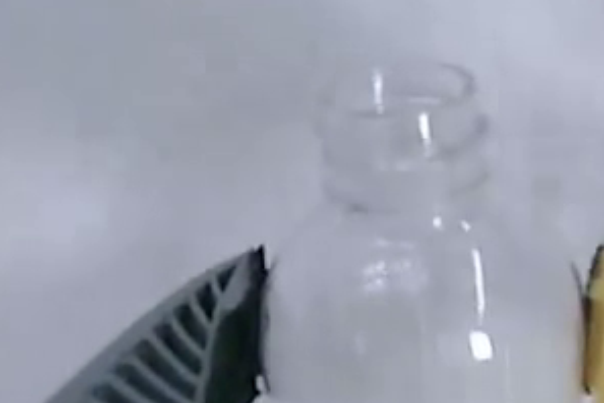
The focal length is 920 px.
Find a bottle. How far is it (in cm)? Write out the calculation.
Location: (424, 330)
Opposite edges: (264, 348), (580, 343)
Span in the image = sqrt((580 - 264)^2 + (348 - 343)^2) = 316 px
Real span: about 4.4 cm
Distance = focal length * real span / span in the image = 920 * 4.4 / 316 = 12.8 cm
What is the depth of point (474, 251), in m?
0.133
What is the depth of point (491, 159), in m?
0.148
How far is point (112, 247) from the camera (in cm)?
15.6
